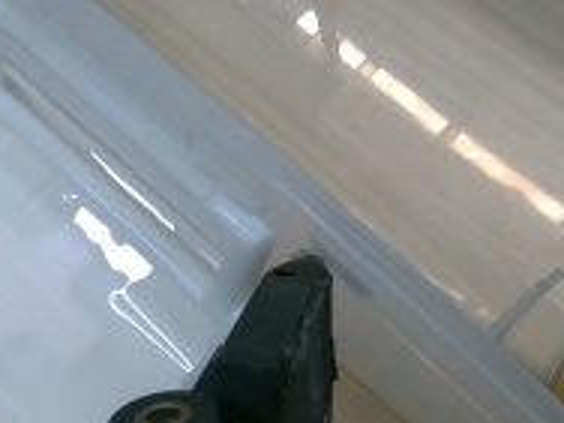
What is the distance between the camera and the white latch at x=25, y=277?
About 0.195 m
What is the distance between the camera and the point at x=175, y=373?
About 0.178 m
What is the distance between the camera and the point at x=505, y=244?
About 0.185 m
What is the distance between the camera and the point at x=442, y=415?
About 0.165 m
